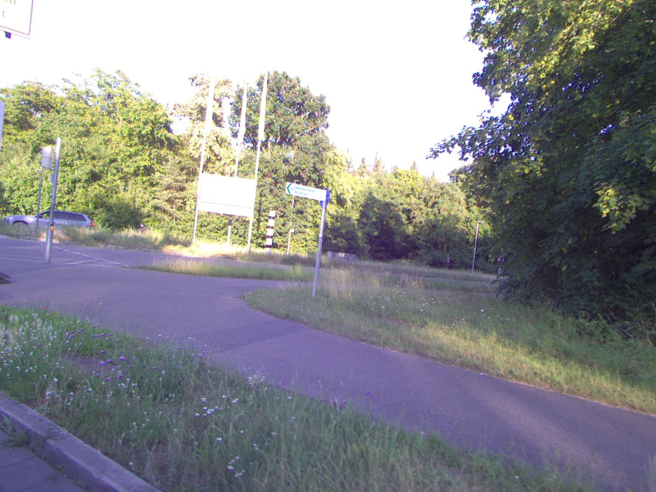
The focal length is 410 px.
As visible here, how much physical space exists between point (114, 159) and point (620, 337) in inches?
2271

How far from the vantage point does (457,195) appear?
66.4m

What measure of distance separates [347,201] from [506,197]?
2048 inches

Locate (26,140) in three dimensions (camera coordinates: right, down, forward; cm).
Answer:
(-3250, -1093, 4471)

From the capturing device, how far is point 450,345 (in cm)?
653

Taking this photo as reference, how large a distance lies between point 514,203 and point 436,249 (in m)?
60.7

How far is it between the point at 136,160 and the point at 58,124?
835 centimetres

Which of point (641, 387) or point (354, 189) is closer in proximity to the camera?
point (641, 387)

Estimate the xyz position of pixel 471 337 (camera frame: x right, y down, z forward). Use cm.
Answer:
(253, 155, 732)

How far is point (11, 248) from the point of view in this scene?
14.8 metres

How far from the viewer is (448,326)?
8.38 m

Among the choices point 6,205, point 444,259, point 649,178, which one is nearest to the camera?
point 649,178

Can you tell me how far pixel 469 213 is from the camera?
7288 cm

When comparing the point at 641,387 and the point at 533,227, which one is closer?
the point at 641,387

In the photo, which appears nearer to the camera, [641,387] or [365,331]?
[641,387]

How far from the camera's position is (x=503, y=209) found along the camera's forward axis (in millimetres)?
9776

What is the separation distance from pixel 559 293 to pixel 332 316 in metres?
6.66

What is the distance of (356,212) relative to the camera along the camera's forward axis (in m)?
63.2

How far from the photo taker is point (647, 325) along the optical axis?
25.0ft

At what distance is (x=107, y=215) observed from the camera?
133 ft

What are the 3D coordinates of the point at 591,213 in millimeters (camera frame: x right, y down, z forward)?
(5091, -604, 8100)

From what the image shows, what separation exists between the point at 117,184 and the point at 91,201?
3.73 meters

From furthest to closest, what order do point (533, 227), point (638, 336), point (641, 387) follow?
point (533, 227), point (638, 336), point (641, 387)
